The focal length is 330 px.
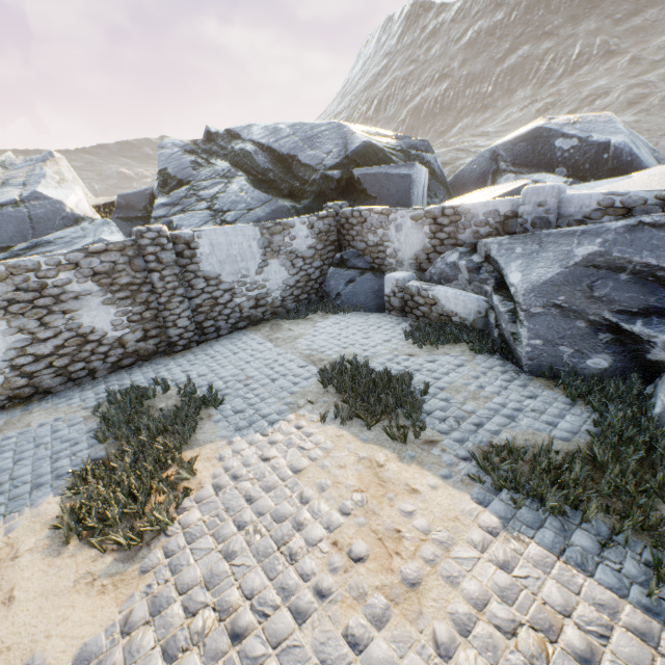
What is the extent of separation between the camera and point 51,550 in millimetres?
3902

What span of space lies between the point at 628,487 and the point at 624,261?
3757 millimetres

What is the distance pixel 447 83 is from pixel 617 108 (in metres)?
40.6

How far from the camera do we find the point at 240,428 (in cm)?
566

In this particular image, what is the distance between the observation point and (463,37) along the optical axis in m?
72.2

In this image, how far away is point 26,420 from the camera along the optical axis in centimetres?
660

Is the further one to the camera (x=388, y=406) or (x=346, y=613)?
(x=388, y=406)

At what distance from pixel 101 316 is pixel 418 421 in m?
7.45

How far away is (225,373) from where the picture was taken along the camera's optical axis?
7586 millimetres

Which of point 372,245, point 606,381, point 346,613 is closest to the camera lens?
point 346,613

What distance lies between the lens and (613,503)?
3730 millimetres

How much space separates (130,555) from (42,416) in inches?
185

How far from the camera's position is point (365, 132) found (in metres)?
15.4

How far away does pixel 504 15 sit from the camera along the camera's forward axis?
67.9 metres

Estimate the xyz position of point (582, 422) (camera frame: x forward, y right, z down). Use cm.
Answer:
(496, 373, 134)

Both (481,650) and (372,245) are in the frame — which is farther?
(372,245)

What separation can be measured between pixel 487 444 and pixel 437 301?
4.65 meters

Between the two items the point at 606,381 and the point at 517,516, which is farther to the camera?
the point at 606,381

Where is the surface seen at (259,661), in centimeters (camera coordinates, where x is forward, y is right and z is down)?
(276, -61, 273)

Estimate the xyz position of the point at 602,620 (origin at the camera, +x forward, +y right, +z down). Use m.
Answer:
(2.78, 2.25, 2.41)

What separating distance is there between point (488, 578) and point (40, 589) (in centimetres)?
458

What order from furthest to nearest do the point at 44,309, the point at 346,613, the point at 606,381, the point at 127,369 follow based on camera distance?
the point at 127,369 → the point at 44,309 → the point at 606,381 → the point at 346,613

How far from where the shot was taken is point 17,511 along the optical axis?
14.7 feet
